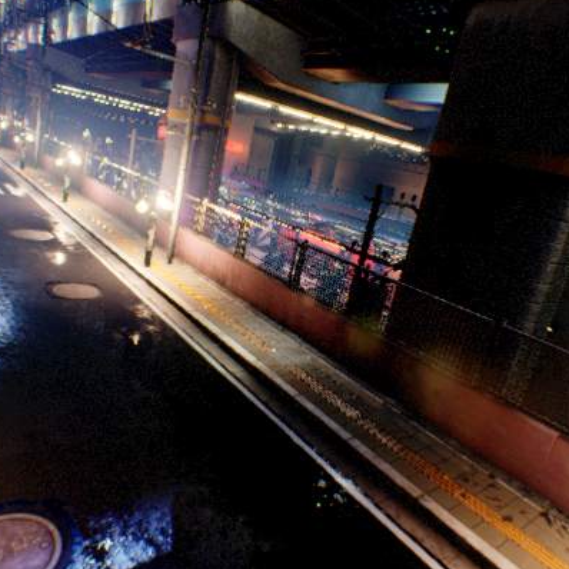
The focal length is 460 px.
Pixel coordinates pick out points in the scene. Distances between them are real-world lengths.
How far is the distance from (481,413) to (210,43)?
53.0 feet

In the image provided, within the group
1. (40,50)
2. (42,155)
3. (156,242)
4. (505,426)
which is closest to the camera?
(505,426)

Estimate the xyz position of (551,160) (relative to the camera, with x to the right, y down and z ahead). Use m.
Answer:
(4.80, -2.24, 8.29)

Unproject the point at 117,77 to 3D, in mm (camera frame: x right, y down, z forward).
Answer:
(-14612, -18115, 39496)

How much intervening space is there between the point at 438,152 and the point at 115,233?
12.5 m

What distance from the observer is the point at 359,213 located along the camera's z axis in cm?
3973

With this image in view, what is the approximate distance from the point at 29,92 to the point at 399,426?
47484mm

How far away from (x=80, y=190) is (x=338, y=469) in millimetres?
22807

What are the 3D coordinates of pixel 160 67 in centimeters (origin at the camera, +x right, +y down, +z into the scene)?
(-828, -1448, 3014)

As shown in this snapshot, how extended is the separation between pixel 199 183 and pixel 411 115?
1274cm

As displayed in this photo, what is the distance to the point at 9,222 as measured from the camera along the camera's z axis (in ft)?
55.1

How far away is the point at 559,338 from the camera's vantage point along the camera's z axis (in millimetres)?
16987

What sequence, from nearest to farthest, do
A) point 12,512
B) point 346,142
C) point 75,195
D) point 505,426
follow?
point 12,512 < point 505,426 < point 75,195 < point 346,142

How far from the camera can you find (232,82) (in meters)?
18.0

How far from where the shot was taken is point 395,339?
353 inches

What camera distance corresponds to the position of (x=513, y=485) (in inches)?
283

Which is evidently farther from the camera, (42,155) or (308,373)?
(42,155)

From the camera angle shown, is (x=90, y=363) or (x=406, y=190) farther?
(x=406, y=190)

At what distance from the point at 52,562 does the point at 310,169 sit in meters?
77.8

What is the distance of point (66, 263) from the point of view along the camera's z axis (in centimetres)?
1359

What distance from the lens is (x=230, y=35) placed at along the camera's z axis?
17002 mm

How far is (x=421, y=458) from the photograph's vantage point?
7369 millimetres

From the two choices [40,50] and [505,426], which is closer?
[505,426]
